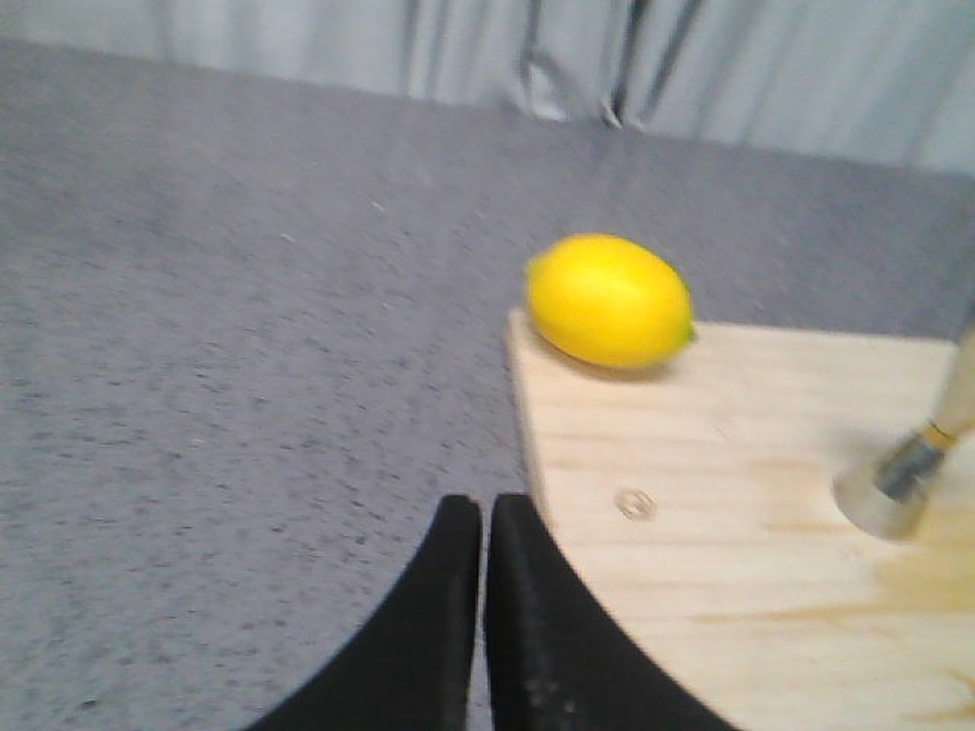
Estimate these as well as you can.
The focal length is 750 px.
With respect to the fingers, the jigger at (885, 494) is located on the right.
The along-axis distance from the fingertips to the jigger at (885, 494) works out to 0.190 metres.
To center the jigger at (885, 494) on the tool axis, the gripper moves 0.179 metres to the right and 0.112 metres down.
